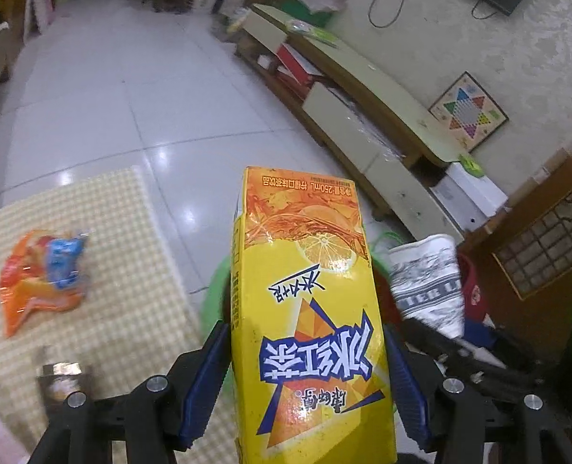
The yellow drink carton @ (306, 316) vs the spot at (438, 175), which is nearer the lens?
The yellow drink carton @ (306, 316).
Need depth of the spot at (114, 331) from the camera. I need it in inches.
Around 8.7 inches.
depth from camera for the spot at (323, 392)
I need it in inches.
Around 3.6 inches.
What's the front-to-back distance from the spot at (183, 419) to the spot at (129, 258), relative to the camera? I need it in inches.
Around 8.1 inches.
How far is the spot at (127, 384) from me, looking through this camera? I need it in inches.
Around 7.8 inches.
